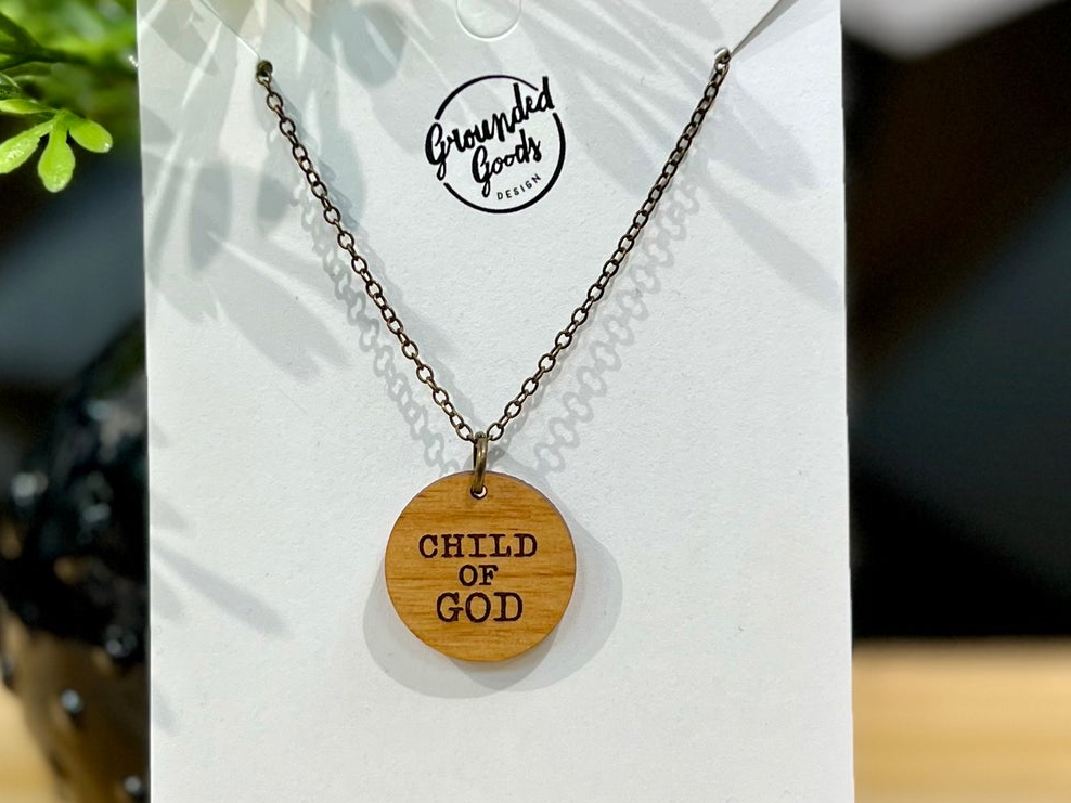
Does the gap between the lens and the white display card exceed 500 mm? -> nope
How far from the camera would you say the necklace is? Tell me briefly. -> The camera is 259 mm from the necklace.
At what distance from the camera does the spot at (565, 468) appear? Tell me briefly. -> 259 mm from the camera.
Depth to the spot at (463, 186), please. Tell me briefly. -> 261 mm.
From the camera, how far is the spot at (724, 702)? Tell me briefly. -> The camera is 257 mm from the spot at (724, 702).
